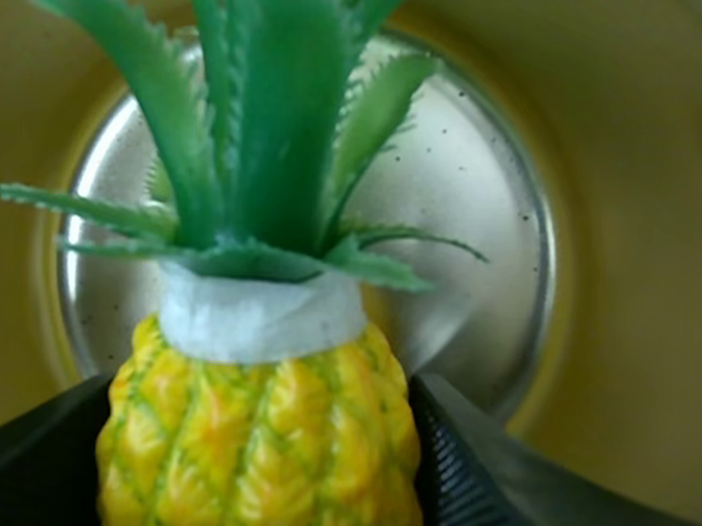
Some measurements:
lens-to-point (478, 437) distance: 87 millimetres
point (40, 440) camera depth: 85 millimetres
estimated depth of point (34, 497): 84 millimetres
less depth (point (254, 435) vs point (107, 185)): Point (254, 435)
point (65, 352) observed depth: 147 millimetres
true distance point (107, 185) to point (65, 352): 46 millimetres
depth of point (12, 473): 79 millimetres
spatial distance point (478, 437) to point (12, 473): 68 millimetres
